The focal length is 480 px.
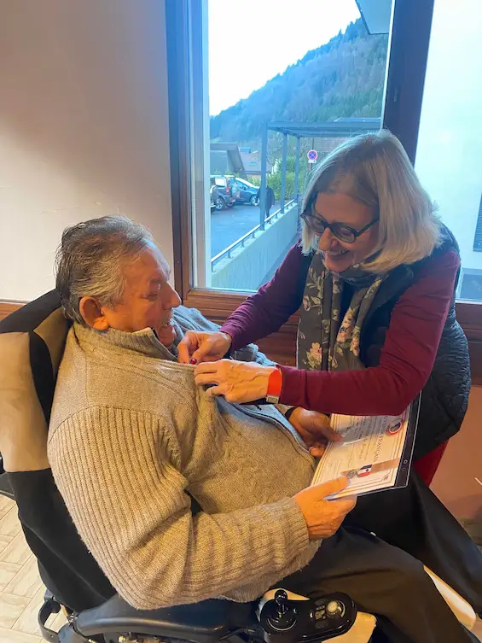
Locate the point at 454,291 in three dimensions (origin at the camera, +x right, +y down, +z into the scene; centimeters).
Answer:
(50, -7, 112)

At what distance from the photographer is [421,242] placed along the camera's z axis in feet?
3.49

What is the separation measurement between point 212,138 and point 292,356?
0.85 meters

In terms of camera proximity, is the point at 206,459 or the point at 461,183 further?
the point at 461,183

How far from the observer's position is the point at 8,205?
1804 millimetres

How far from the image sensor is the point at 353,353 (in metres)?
1.21

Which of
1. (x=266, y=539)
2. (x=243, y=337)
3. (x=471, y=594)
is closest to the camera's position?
(x=266, y=539)

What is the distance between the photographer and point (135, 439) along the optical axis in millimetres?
854

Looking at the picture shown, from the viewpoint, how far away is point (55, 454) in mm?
840

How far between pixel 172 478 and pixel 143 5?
1.43 m

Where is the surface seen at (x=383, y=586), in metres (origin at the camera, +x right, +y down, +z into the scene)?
(0.29, 0.53, 0.96)

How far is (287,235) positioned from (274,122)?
40 centimetres

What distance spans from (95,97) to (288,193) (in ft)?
2.44

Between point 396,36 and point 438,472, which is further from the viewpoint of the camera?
point 438,472

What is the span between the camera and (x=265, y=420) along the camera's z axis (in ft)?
3.84

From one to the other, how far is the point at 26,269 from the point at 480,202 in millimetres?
1694

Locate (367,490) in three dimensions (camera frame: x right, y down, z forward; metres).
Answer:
(0.25, 0.34, 0.95)

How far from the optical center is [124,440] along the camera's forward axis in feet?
2.77

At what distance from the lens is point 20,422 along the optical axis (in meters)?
0.86

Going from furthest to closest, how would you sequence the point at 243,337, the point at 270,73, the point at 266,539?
the point at 270,73 → the point at 243,337 → the point at 266,539

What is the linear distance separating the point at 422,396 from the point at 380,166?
56 cm

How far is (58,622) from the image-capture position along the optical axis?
155 cm
